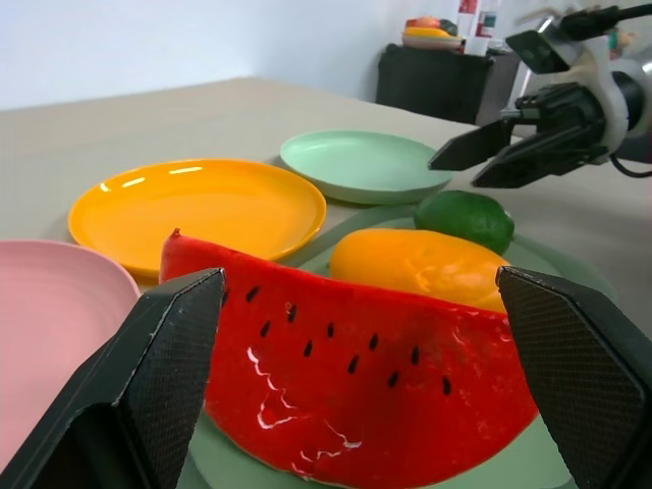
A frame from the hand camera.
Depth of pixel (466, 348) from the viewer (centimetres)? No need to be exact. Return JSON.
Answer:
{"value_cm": 12}
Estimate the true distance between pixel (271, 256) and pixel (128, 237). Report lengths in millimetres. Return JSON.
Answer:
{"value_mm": 112}
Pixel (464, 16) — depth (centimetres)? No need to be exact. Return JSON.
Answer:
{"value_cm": 120}
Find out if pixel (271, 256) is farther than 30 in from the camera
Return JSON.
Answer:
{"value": false}
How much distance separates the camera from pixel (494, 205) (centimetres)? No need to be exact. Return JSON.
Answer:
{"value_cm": 29}
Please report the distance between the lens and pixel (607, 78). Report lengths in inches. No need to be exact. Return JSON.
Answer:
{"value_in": 10}
